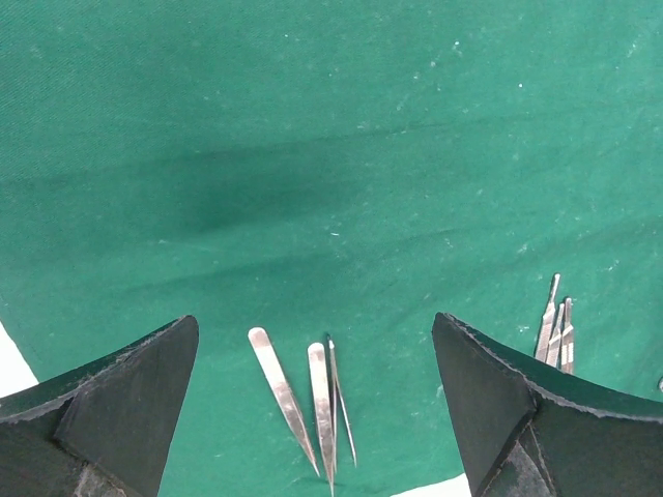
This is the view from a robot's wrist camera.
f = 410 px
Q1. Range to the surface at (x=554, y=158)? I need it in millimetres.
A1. Estimated at 221 mm.

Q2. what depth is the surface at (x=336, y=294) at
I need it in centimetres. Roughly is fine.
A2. Approximately 23 cm.

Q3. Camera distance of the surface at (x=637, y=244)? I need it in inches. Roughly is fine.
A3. I'd say 11 in.

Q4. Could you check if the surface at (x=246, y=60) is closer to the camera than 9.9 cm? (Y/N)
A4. N

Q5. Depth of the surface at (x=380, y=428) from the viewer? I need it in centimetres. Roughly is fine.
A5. About 29 cm.

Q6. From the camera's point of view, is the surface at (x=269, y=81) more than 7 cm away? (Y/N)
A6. Y

